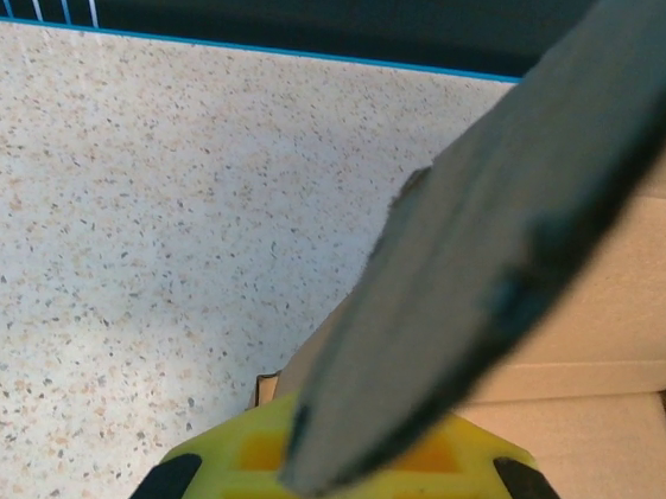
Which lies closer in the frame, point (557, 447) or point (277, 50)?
point (557, 447)

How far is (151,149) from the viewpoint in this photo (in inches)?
11.81

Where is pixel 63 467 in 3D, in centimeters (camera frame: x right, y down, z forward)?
(-12.2, 9.9, 21.2)

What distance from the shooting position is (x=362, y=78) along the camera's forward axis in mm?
389

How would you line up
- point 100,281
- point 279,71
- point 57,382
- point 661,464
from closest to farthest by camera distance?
point 57,382
point 100,281
point 661,464
point 279,71

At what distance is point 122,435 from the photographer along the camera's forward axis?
0.223 meters

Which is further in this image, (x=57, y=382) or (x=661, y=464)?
(x=661, y=464)

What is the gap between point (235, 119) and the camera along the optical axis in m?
0.331

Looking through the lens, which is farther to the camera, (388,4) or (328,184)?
(388,4)

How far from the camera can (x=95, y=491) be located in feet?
0.692

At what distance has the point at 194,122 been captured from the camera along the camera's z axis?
1.048 feet

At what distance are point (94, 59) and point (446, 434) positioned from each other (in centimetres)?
35.1

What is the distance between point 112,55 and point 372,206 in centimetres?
21.6

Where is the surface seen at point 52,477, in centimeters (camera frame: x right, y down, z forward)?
(-12.5, 10.2, 20.9)

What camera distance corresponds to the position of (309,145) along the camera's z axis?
33.9 cm

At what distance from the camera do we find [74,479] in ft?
0.691

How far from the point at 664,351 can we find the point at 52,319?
0.307 meters

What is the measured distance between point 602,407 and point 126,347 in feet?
0.927

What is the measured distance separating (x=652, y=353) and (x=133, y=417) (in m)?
0.256

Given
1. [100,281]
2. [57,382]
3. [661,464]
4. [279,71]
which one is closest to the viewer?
[57,382]

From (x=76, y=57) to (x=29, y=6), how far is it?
0.057 meters

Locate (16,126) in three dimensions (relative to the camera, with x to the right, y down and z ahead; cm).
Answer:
(-19.4, -7.6, 28.1)

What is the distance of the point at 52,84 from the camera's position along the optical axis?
0.301 metres
